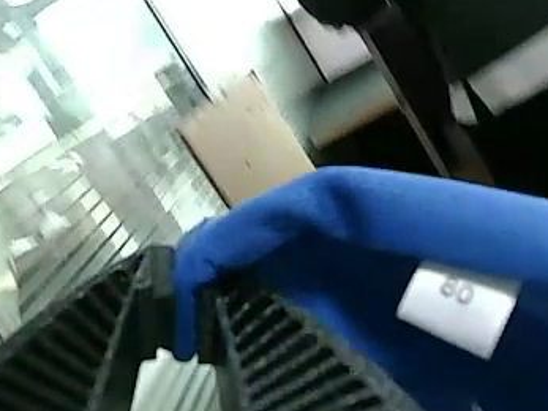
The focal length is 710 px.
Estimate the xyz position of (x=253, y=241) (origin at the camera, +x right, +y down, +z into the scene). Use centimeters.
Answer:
(-0.4, 0.6, 12.8)

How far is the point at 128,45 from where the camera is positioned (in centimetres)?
171.3

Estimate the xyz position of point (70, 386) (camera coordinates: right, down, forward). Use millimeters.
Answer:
(-27, 23, 93)

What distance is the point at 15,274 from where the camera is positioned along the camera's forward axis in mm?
949

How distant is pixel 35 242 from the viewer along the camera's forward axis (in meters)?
1.02

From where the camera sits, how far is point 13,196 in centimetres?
103.0

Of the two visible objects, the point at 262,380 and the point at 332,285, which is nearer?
the point at 262,380

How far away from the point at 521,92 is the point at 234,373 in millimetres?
835

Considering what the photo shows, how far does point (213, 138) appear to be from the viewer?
4.666 feet

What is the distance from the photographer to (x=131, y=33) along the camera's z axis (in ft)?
5.80

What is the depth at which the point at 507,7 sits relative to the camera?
2.676 feet

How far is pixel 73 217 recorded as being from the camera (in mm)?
1142

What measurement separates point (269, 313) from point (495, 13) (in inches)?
31.35

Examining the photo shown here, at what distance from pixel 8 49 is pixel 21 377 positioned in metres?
1.24
